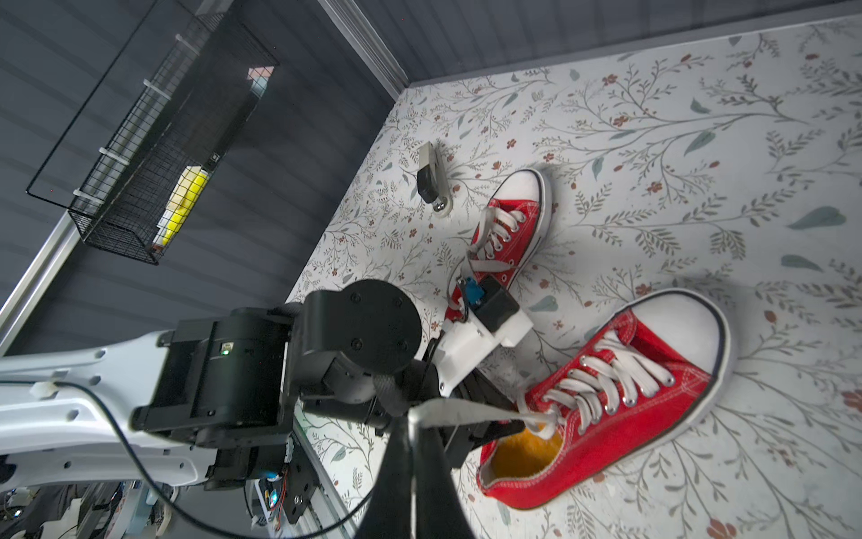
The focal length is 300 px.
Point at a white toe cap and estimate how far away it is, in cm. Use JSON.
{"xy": [683, 322], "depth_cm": 24.5}
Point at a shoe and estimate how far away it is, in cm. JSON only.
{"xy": [660, 352], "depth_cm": 24.6}
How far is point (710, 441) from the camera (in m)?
0.240
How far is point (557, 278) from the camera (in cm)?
36.1
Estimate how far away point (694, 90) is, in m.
0.349
